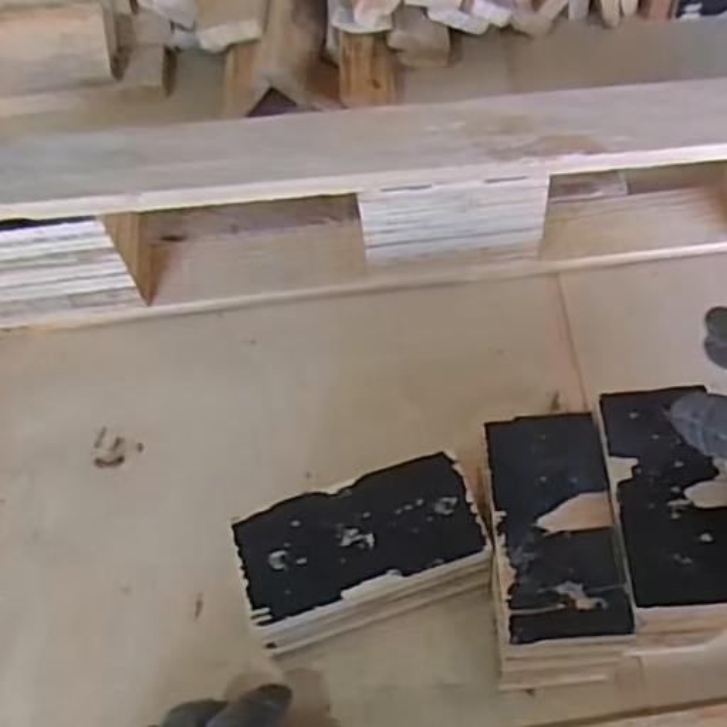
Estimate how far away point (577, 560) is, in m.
0.406
